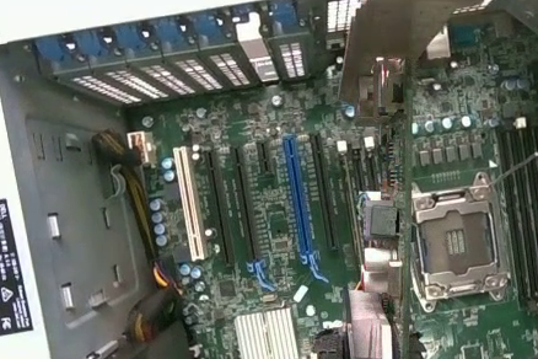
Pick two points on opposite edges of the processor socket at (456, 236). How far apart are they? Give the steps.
Physical size ≈ 8.2 cm
Edges: (449, 190), (465, 294)
Apparent size = √((465 − 449)² + (294 − 190)²) = 105 px
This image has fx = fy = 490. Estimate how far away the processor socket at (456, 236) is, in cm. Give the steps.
Distance from the camera = focal length × physical size / apparent size = 490 × 8.2 / 105 = 38.3 cm
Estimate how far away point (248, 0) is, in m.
0.222
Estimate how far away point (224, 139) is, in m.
0.372
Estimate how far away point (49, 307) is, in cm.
23.8
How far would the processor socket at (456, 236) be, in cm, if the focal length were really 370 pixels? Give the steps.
Distance from the camera = focal length × physical size / apparent size = 370 × 8.2 / 105 = 28.9 cm
